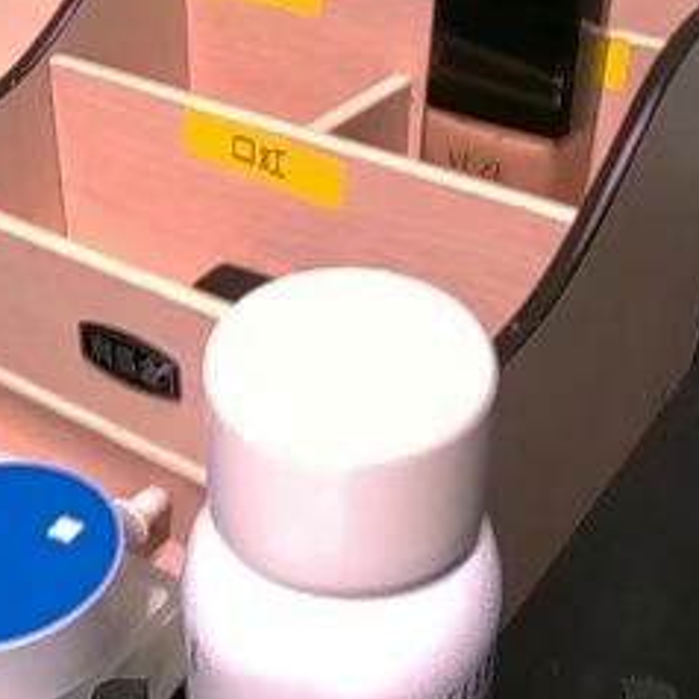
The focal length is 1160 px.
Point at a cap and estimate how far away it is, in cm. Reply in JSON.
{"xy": [348, 377], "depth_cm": 13.6}
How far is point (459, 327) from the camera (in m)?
0.143
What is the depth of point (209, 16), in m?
0.355
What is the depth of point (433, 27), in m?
0.280
